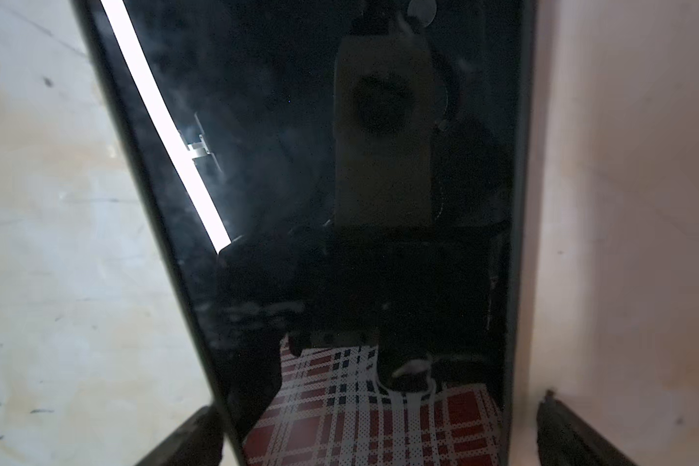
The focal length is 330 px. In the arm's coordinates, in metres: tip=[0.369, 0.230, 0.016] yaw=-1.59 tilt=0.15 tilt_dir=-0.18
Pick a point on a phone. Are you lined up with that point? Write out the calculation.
Phone: pixel (358, 329)
Going straight down, the gripper lands at: (375, 424)
Offset right in the image ≈ -0.005 m
Offset up in the image ≈ 0.031 m
Image right, in the arm's axes = (cos(yaw), sin(yaw)) = (cos(-1.59), sin(-1.59)) = (-0.019, -1.000)
Image up, in the arm's axes = (-sin(yaw), cos(yaw)) = (1.000, -0.019)
Move = offset right × image right + offset up × image up = -0.005 × (-0.019, -1.000) + 0.031 × (1.000, -0.019) = (0.031, 0.004) m
New position = tip + move = (0.369, 0.230) + (0.031, 0.004) = (0.400, 0.234) m
Distance to move = √(0.031² + 0.004²) = 0.031 m
Lined up (within 0.02 m)? 0.031 ≥ 0.02, so no
